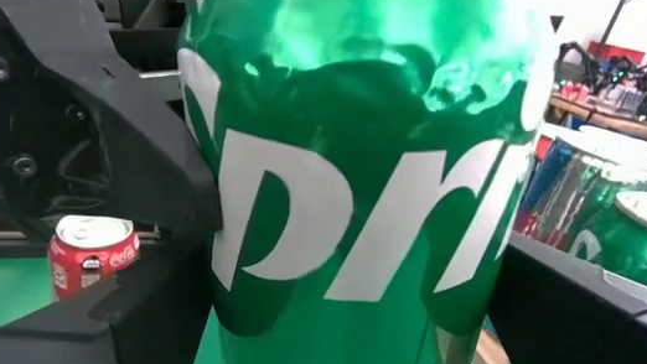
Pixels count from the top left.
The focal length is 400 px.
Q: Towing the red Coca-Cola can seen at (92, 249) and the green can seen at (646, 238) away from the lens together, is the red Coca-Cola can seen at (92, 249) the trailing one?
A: no
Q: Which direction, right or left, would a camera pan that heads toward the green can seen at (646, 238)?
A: right
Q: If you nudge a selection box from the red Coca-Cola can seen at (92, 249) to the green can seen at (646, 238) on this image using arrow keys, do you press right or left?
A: right
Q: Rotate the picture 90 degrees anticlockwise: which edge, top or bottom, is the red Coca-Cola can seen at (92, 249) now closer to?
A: bottom
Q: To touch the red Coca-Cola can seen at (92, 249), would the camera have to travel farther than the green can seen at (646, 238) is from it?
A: yes
